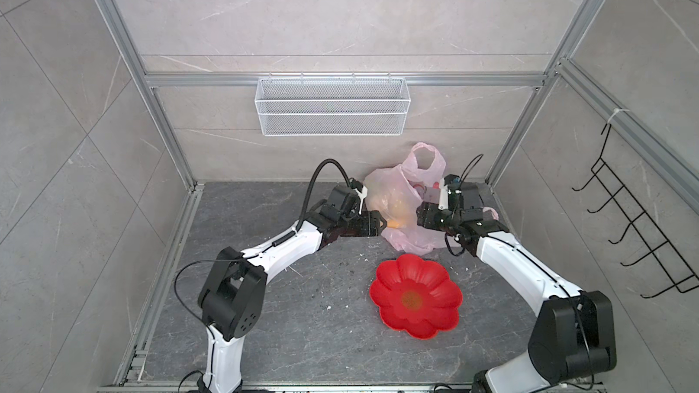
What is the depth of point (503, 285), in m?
0.96
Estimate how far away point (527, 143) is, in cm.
108.5
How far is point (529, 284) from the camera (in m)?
0.51
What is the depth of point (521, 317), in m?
0.90
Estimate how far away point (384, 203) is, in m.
1.06
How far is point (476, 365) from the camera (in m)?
0.82
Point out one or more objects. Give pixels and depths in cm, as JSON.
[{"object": "black wire hook rack", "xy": [632, 214], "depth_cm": 70.9}]
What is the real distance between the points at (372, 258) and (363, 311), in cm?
18.2
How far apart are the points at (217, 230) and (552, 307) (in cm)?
94.7
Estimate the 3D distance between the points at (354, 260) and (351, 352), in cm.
28.2
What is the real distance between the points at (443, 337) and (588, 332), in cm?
42.3
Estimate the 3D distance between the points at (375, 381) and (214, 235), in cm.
67.0
